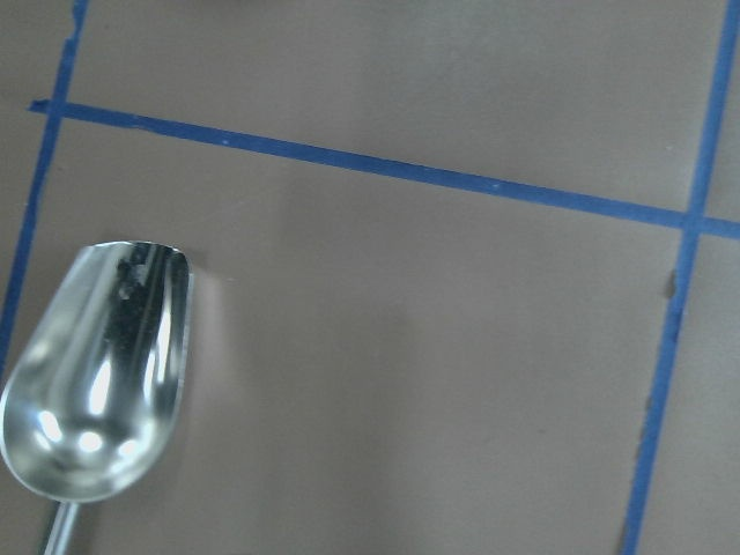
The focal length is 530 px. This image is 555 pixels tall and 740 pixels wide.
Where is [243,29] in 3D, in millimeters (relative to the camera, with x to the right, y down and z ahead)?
(-81, -155, 337)

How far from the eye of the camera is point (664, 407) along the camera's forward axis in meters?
0.316

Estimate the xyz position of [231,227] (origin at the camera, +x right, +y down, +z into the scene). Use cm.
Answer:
(-8.7, -3.0, 33.4)

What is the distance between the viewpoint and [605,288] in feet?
1.051

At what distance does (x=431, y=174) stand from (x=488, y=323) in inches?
3.83

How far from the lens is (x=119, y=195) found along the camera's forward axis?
339 mm

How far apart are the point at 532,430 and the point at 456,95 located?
0.685 ft

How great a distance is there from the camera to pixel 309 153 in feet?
1.092

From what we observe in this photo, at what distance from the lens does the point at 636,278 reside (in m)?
0.320

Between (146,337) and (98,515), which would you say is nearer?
(146,337)

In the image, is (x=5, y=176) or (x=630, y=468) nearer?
(x=630, y=468)

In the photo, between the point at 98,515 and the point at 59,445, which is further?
the point at 98,515

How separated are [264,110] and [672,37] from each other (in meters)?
0.253

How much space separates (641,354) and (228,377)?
0.250 metres

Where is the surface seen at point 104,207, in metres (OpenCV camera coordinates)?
(-0.169, -0.043, 0.339)

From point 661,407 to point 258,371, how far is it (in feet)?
0.798

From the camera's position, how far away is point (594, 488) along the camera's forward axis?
0.317 meters

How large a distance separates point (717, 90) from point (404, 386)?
26.0 centimetres

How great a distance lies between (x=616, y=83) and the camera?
0.324 meters

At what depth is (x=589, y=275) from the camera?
0.321 meters

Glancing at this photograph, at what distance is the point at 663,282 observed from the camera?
0.319 meters
